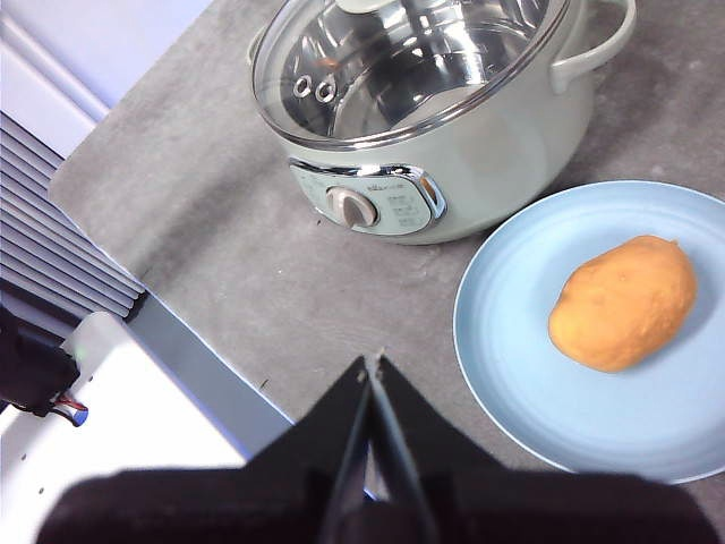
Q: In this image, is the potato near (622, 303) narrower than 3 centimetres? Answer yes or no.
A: no
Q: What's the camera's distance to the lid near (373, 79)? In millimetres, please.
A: 474 millimetres
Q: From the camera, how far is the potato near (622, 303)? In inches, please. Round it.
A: 11 inches
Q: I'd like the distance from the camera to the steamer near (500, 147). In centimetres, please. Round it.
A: 33 centimetres
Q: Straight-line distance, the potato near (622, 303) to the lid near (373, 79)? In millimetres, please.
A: 304 millimetres
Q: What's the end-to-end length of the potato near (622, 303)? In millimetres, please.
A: 89 millimetres
